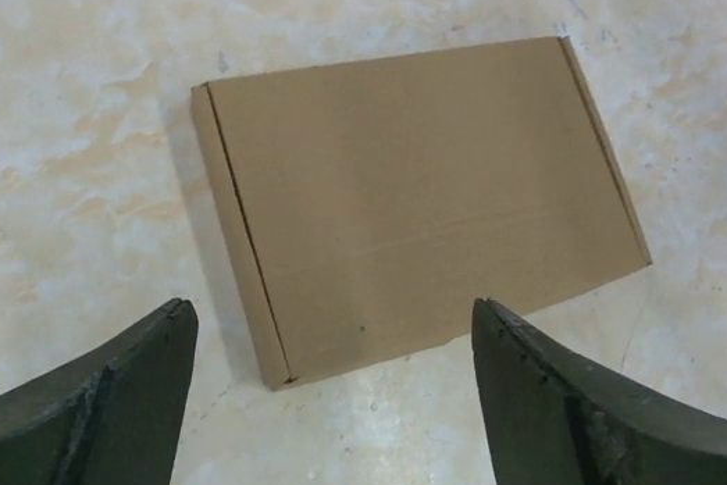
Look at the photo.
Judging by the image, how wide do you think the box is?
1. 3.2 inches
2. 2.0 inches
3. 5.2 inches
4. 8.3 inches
3

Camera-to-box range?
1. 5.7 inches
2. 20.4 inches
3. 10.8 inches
3

